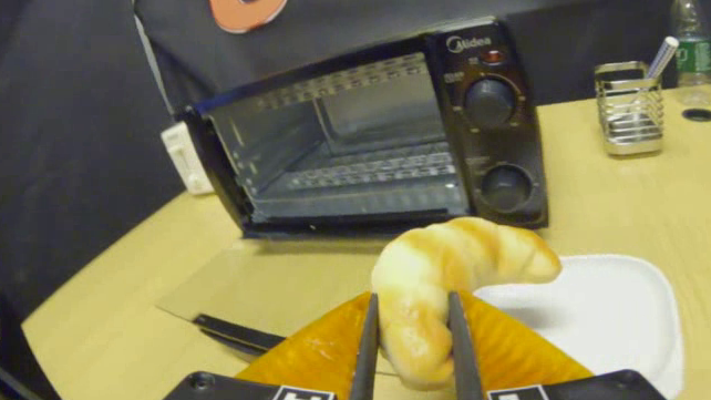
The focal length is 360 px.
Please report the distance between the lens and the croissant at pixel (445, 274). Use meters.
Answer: Around 0.139 meters.
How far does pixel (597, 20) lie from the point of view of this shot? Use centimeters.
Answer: About 48.9 centimeters.
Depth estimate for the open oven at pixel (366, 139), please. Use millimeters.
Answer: The camera is 510 millimeters from the open oven at pixel (366, 139).
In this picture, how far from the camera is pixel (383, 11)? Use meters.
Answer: 0.665 meters.
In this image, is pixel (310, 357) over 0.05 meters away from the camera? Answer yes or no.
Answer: Yes.
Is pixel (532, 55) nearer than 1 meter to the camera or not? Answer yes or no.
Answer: Yes.
